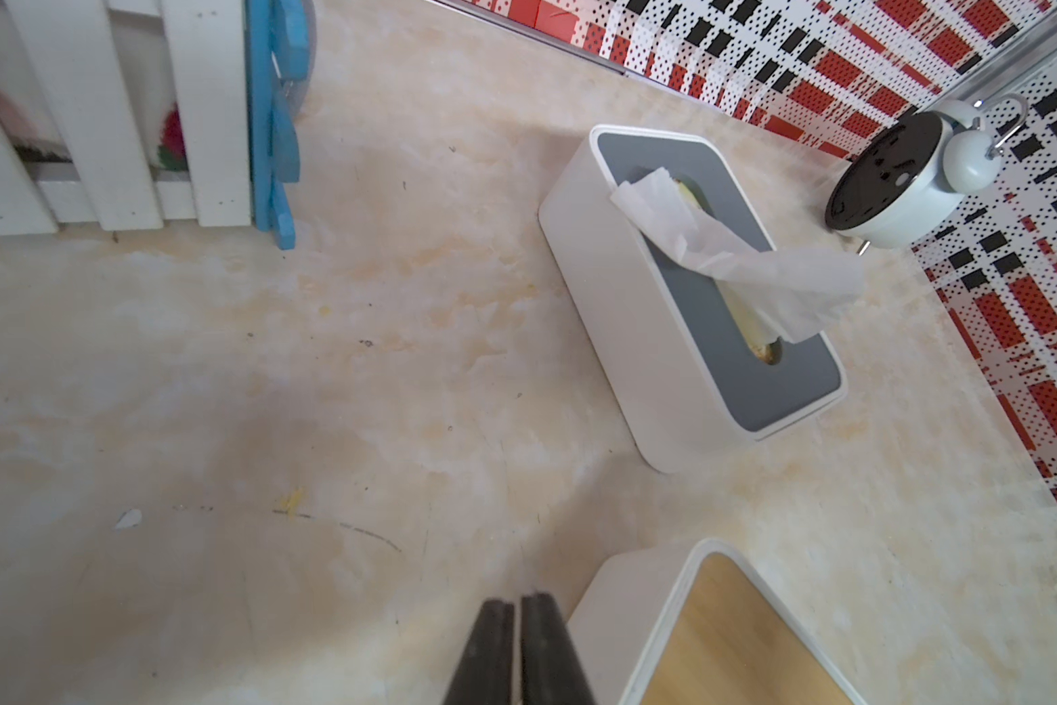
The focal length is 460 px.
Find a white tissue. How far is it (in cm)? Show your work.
Position in the image: (797, 287)
Edges: (615, 205), (846, 310)
Apparent size = √((846 − 615)² + (310 − 205)²) = 254 px
Real size ≈ 11.3 cm
Depth = focal length × real size / apparent size = 460 × 11.3 / 254 = 20.5 cm
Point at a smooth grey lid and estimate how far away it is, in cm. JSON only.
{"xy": [766, 391], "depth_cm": 23.1}
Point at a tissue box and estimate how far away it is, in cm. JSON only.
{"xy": [703, 399], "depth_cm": 21.6}
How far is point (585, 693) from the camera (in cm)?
6.8
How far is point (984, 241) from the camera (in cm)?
58.7
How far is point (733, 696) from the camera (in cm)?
15.3
